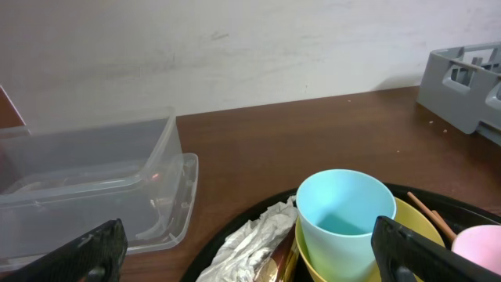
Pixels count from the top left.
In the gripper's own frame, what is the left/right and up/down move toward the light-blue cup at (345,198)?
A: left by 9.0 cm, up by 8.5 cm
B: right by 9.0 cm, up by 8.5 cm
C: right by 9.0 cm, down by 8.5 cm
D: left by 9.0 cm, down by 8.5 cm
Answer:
C
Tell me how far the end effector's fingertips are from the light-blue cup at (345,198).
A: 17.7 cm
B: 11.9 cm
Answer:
A
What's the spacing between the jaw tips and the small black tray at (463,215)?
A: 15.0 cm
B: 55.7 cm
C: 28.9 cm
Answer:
C
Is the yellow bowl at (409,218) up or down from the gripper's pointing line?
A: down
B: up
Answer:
A
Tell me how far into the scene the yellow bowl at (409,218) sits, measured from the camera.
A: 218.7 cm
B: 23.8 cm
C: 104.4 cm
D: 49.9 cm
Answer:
B
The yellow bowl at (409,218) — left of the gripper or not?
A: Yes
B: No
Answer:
B
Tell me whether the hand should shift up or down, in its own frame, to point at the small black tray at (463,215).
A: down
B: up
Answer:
A
